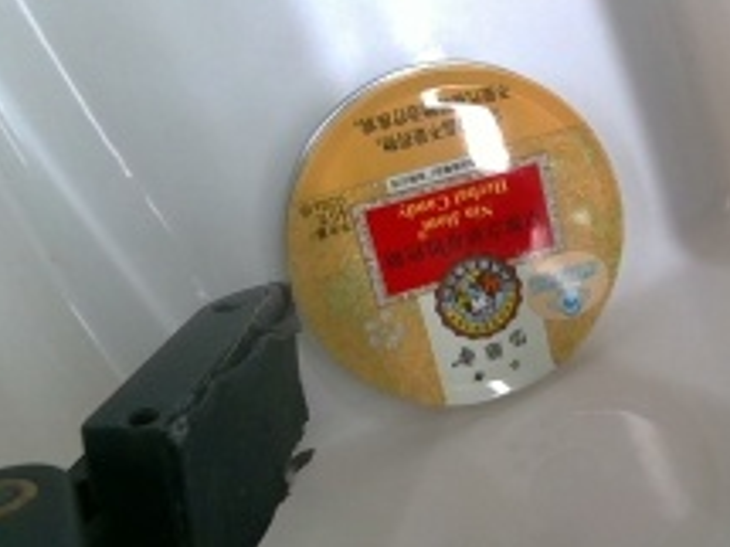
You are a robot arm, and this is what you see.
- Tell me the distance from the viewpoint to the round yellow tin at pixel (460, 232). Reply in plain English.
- It's 14.7 cm away.
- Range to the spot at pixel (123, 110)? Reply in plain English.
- 16.1 cm.
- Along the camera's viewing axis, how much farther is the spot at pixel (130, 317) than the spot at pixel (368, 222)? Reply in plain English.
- The spot at pixel (130, 317) sits 2.3 cm further back.
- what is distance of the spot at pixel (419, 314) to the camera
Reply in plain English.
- Looks like 15.1 cm.
